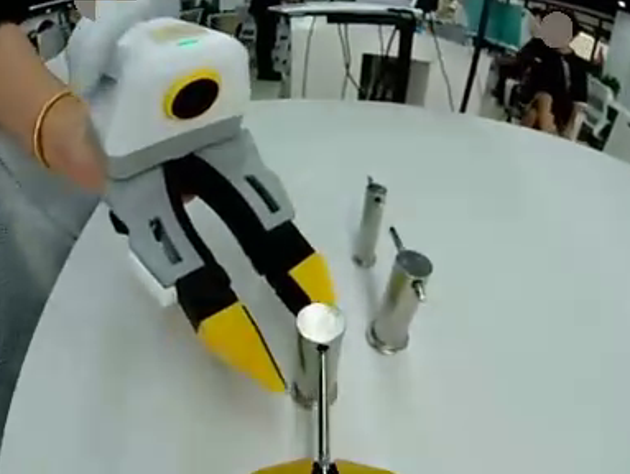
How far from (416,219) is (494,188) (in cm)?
14.2

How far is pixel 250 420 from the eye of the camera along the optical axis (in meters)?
0.159

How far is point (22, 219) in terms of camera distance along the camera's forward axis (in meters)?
0.237

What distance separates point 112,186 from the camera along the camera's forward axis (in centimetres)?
14.6

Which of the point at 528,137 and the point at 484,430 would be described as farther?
the point at 528,137

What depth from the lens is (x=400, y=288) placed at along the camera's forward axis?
0.544ft

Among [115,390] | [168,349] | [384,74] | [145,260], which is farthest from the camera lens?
[384,74]

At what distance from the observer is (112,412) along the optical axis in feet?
0.503

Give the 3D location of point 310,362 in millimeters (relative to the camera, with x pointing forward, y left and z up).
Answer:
(137, 2, -52)

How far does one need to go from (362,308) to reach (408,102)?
2084 millimetres

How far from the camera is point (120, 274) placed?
0.237 metres

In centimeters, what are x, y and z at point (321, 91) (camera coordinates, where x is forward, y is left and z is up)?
(193.8, -4.2, 86.9)

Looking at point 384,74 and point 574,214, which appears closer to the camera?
point 574,214

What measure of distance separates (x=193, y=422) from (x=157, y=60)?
0.172m

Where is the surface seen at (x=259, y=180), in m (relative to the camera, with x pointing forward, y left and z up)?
(0.181, 0.029, 0.031)

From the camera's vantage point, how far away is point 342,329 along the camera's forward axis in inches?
5.14

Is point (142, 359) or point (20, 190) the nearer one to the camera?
point (142, 359)

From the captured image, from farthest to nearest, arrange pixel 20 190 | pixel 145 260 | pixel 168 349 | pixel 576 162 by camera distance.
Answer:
pixel 576 162 > pixel 20 190 > pixel 168 349 > pixel 145 260

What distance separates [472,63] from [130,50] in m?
1.924

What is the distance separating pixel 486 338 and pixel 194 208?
0.853 feet

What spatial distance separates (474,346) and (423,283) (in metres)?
0.082

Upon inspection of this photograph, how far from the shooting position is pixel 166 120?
134mm

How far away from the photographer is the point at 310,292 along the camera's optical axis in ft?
0.542
